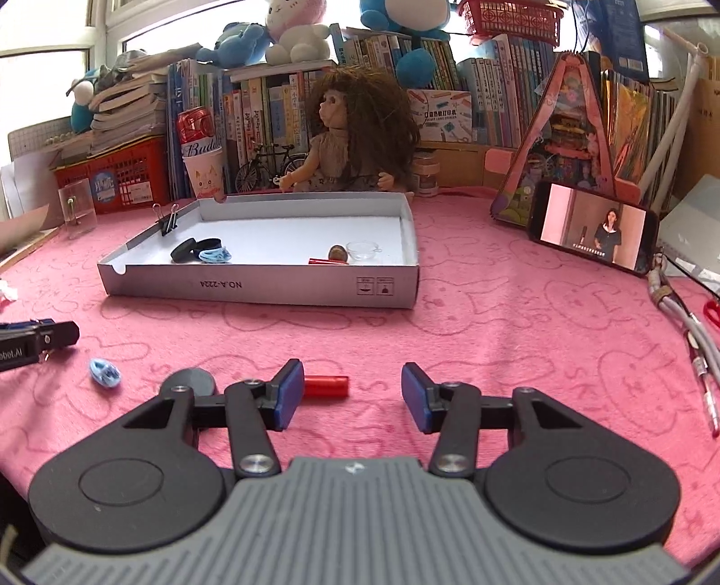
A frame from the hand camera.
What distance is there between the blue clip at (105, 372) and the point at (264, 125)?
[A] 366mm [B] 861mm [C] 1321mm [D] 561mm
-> D
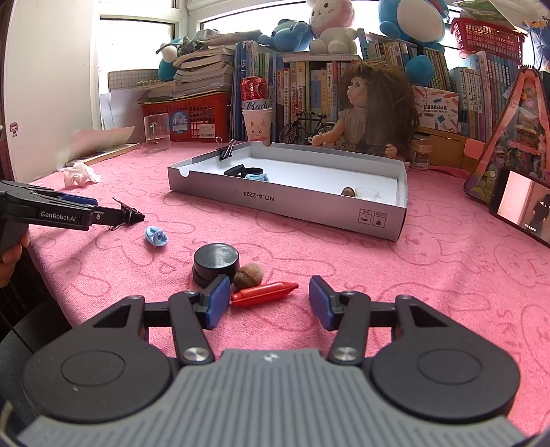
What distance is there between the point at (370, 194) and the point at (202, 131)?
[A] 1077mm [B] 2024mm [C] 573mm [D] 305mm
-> C
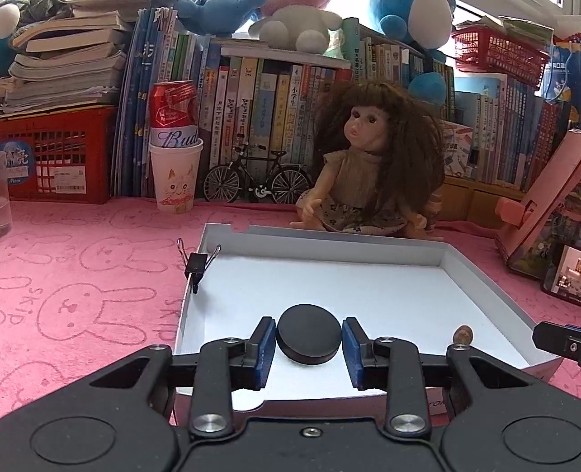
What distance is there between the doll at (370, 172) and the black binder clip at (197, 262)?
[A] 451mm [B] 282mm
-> B
